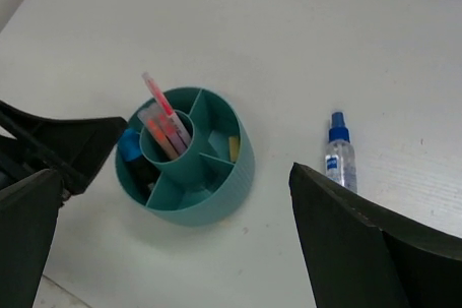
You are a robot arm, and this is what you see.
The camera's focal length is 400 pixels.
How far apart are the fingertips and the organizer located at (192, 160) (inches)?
10.4 inches
